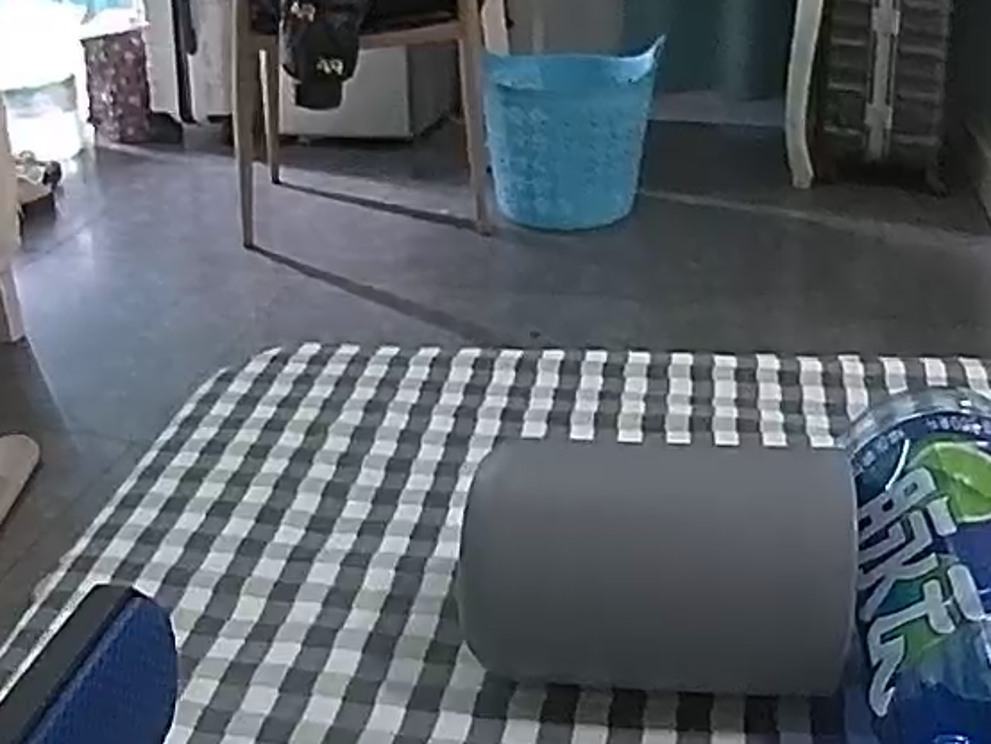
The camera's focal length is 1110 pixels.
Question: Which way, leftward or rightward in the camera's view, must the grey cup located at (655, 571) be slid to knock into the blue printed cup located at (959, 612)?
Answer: Rightward

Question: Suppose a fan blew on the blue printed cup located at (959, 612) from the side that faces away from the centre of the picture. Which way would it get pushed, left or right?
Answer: Left

